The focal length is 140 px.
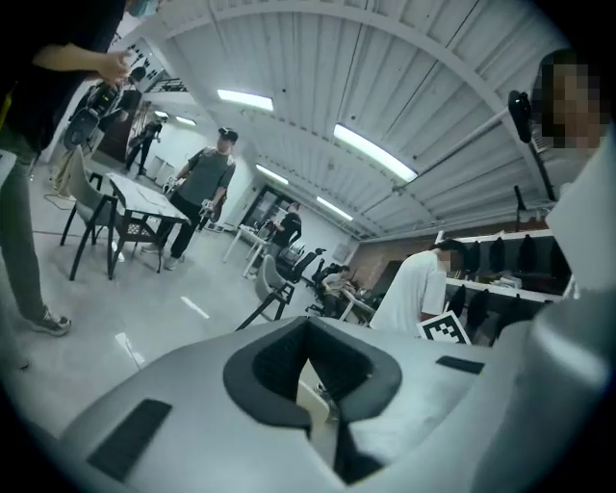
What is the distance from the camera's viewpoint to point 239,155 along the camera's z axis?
12.015ft

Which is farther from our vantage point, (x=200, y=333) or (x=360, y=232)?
(x=360, y=232)

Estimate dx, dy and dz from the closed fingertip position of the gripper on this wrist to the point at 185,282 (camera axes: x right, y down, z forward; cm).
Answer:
(-139.4, 36.0, 123.2)

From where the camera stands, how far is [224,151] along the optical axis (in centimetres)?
135.9

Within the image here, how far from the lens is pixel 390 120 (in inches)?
54.44

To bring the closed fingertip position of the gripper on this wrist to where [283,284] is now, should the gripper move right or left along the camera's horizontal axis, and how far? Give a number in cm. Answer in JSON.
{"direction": "left", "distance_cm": 25.9}

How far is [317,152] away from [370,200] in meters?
1.76

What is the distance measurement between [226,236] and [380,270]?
5.04 m

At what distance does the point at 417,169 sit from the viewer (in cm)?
179.6

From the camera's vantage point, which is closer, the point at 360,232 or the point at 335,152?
the point at 335,152

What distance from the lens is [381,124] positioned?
1.51m

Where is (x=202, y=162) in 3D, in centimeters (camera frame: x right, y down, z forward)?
(-117.8, -94.6, 129.3)

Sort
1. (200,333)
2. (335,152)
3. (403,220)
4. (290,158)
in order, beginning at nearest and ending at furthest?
1. (200,333)
2. (335,152)
3. (403,220)
4. (290,158)

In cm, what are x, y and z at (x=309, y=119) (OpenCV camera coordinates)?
(3.4, -222.8, 208.9)

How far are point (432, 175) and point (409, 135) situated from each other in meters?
0.77

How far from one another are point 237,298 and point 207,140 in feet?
15.45

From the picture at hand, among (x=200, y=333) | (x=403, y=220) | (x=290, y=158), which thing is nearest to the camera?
(x=200, y=333)

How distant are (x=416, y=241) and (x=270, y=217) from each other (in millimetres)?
4186

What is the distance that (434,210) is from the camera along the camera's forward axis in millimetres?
2287

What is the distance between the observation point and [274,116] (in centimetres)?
231.8

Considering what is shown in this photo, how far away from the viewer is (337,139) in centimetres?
222.1

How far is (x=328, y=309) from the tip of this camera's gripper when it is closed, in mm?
2826

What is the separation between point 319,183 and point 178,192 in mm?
3674

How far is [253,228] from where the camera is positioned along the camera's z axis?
2867 millimetres

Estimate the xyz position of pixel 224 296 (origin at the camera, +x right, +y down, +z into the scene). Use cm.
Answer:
(-105.2, 63.5, 165.5)

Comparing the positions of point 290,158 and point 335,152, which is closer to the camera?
point 335,152

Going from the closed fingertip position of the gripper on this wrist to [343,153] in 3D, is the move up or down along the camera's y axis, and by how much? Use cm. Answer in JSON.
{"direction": "up", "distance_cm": 179.8}
